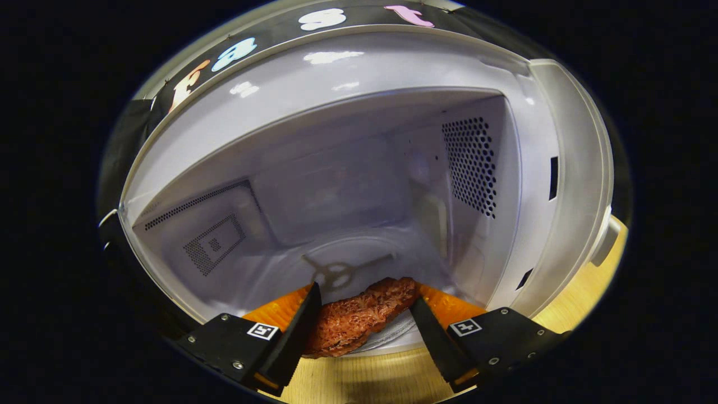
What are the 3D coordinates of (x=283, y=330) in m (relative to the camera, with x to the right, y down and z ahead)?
(-0.042, 0.077, 0.068)

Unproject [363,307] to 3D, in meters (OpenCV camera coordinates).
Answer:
(0.003, 0.082, 0.110)

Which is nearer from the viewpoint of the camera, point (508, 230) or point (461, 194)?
point (508, 230)

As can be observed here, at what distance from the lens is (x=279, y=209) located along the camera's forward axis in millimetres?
303

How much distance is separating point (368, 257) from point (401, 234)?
0.07 metres

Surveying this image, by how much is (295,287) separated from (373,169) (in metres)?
0.23

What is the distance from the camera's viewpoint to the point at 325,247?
29.5 cm

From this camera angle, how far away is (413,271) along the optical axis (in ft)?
0.68

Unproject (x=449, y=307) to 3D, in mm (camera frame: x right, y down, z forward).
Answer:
(58, 75, 88)

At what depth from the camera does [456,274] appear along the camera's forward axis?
150 millimetres

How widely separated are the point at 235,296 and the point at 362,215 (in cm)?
26.0

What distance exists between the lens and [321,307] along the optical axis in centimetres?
12.1

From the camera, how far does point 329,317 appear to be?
0.11 meters

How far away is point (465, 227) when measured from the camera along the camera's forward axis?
0.389 feet

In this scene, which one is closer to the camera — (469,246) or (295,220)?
(469,246)

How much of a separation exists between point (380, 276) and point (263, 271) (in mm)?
191

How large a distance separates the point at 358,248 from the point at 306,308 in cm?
18.1

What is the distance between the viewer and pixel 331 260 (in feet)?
0.86

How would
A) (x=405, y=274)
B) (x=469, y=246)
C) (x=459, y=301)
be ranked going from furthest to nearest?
(x=405, y=274), (x=469, y=246), (x=459, y=301)

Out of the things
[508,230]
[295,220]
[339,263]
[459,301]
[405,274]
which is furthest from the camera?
[295,220]

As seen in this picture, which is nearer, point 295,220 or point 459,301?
point 459,301

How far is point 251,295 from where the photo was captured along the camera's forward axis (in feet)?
0.64

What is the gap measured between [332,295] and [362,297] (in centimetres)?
9.7
